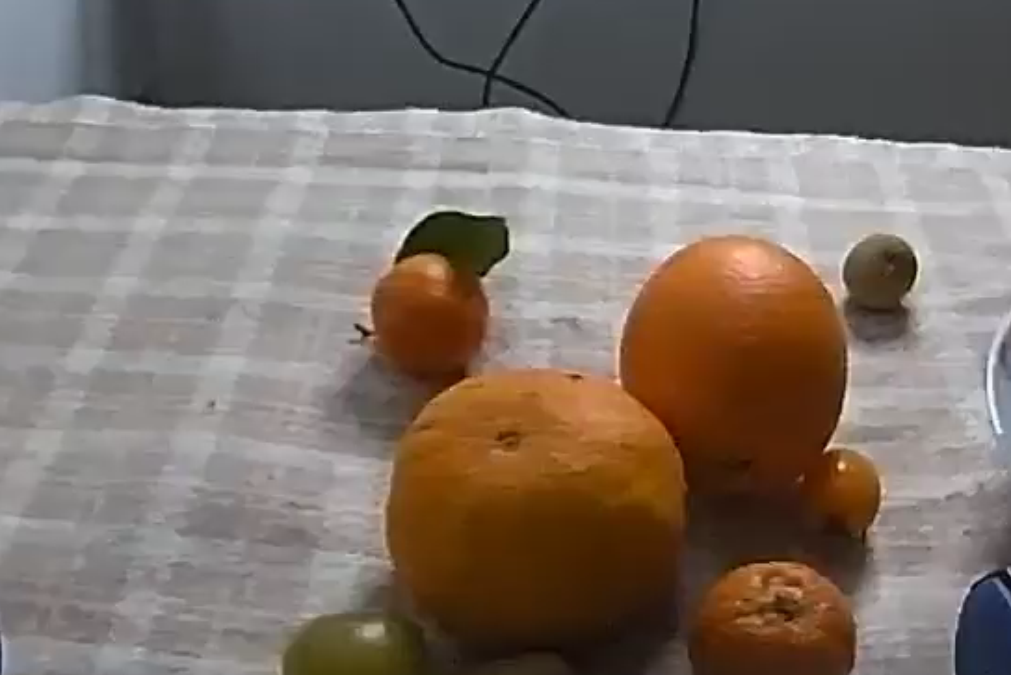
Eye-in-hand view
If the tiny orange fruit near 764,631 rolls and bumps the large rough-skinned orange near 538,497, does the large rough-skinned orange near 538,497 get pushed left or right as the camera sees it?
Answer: left
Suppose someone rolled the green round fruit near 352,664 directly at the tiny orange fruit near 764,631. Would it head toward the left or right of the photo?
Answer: right
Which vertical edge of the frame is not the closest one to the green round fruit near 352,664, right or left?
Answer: right
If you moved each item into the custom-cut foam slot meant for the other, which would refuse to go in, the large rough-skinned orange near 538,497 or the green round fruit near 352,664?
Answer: the large rough-skinned orange
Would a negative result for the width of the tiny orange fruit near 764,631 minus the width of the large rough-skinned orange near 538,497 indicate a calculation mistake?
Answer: no
